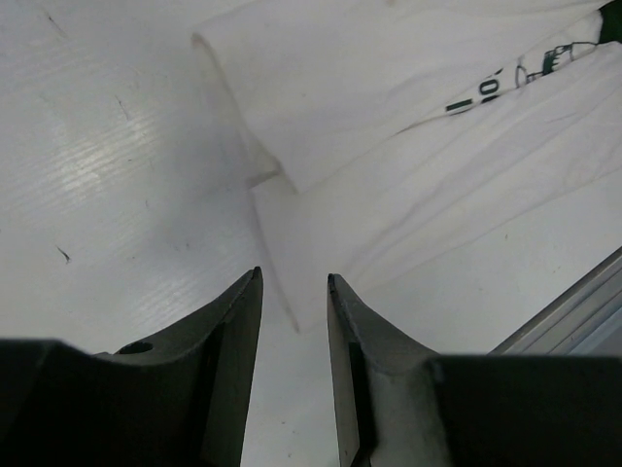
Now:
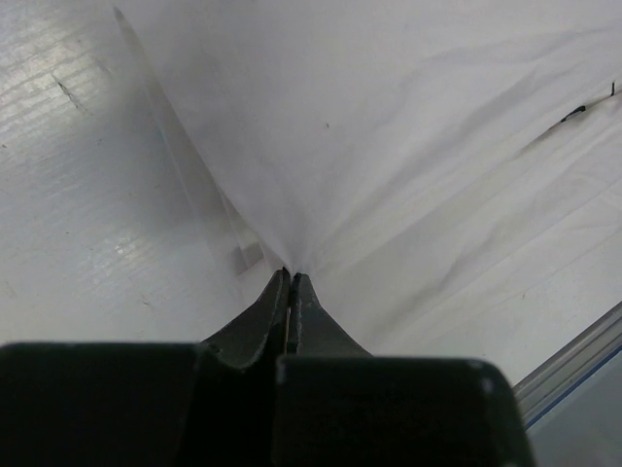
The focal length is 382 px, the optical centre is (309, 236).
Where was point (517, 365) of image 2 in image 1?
[514, 308]
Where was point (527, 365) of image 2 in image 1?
[523, 311]
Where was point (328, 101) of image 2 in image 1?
[341, 66]
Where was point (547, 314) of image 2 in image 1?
[532, 260]
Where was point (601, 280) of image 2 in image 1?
[575, 235]
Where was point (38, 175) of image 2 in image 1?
[180, 95]
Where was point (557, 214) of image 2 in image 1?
[517, 163]
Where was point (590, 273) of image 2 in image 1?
[563, 226]
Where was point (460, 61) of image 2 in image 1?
[423, 46]
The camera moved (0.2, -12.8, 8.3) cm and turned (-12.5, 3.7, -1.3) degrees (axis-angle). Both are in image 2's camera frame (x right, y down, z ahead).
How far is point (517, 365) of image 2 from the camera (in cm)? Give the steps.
Same point in image 1: (514, 308)
Lens distortion: small
Corrected for the turn = (514, 308) rotated by (12.5, -3.7, 1.3) degrees = (479, 227)
Disparity in y = 227 - 365 = -138 px
Pixels from centre = 227 - 236 = -9 px
Depth = (focal length × move down - pixels from centre × move ahead) / disparity = (382 × (-12.8) - (-9) × 8.3) / (-138) = (-4889.6 - (-74.7)) / (-138) = -4814.9 / (-138) = 34.9 cm
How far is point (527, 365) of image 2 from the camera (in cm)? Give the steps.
Same point in image 1: (523, 311)
Lens distortion: small
Corrected for the turn = (523, 311) rotated by (12.5, -3.7, 1.3) degrees = (487, 230)
Disparity in y = 230 - 365 = -135 px
Pixels from centre = 230 - 236 = -6 px
Depth = (focal length × move down - pixels from centre × move ahead) / disparity = (382 × (-12.8) - (-6) × 8.3) / (-135) = (-4889.6 - (-49.8)) / (-135) = -4839.8 / (-135) = 35.9 cm
